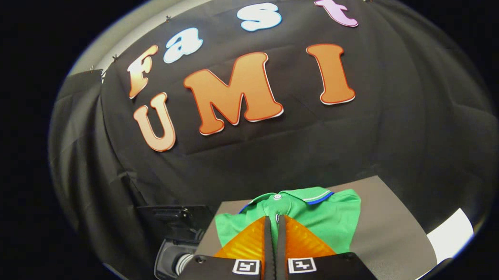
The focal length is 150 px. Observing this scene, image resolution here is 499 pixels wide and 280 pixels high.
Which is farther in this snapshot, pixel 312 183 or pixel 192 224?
pixel 312 183

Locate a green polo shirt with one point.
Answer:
(333, 215)

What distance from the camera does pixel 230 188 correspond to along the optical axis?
0.73 m

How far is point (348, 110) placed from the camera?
510mm

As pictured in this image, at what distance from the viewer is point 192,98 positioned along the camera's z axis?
0.62 meters

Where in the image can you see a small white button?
(277, 196)

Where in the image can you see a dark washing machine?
(175, 244)

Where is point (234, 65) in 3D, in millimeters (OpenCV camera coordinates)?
(-73, -344, 546)

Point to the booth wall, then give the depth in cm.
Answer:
(347, 135), 54.1 cm

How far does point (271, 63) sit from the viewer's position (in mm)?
518

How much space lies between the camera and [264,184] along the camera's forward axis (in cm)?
69.1

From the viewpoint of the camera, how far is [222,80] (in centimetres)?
57.5

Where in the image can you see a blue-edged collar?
(316, 196)

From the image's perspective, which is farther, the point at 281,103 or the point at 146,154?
the point at 146,154

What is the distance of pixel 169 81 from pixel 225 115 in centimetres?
37.1

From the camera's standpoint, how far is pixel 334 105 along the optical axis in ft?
1.71

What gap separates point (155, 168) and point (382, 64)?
136.4 centimetres

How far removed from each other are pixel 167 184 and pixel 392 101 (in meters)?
1.32

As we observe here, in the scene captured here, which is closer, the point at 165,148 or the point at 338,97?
the point at 338,97

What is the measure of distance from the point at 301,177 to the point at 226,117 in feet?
1.44

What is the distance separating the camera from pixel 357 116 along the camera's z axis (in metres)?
0.51

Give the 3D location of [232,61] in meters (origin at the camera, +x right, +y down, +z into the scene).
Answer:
(-0.082, -0.362, 0.542)
